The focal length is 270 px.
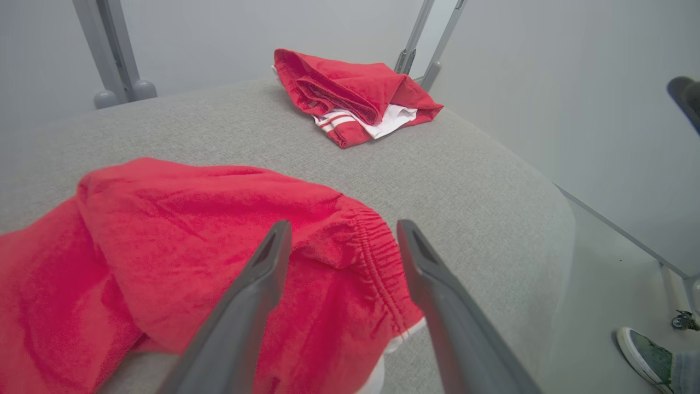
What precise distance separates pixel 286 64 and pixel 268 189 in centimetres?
25.8

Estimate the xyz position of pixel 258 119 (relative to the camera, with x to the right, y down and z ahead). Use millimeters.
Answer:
(-103, -103, 306)

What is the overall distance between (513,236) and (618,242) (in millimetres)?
1179

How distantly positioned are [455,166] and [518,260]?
0.451ft

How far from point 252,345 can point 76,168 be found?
248mm

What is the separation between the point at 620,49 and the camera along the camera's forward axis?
737mm

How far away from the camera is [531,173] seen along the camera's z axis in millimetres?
405

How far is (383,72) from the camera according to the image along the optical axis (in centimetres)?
42.1

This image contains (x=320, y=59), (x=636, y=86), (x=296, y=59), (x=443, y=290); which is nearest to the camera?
(x=443, y=290)

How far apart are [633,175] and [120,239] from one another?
132.1 centimetres

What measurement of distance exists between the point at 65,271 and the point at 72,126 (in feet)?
0.665

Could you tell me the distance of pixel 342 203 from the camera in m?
0.145

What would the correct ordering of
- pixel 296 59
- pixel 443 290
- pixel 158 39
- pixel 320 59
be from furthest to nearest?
1. pixel 158 39
2. pixel 320 59
3. pixel 296 59
4. pixel 443 290

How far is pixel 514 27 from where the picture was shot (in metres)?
0.861

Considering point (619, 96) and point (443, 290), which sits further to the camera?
point (619, 96)

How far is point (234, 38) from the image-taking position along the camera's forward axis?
60.3 cm

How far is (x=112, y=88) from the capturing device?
1.613 ft

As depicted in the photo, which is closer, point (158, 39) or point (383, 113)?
point (383, 113)

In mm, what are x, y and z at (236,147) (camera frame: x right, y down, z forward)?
(-110, -61, 262)

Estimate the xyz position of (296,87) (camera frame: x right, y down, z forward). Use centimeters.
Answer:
(-6.4, -15.0, 32.9)

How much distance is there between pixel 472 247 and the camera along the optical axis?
266 millimetres

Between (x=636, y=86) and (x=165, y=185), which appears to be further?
(x=636, y=86)

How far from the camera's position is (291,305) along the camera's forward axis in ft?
0.416
